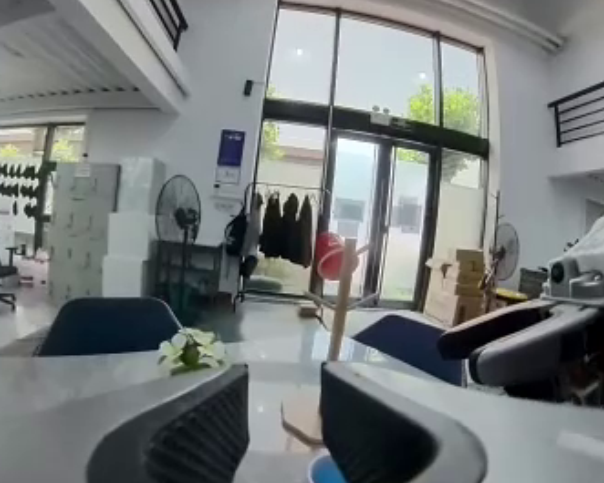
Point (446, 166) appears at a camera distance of 12.7ft.
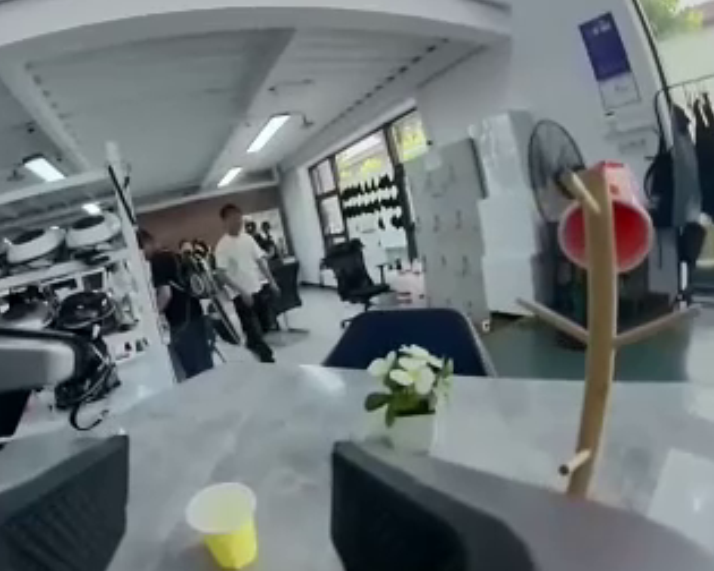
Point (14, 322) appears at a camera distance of 3.5ft.
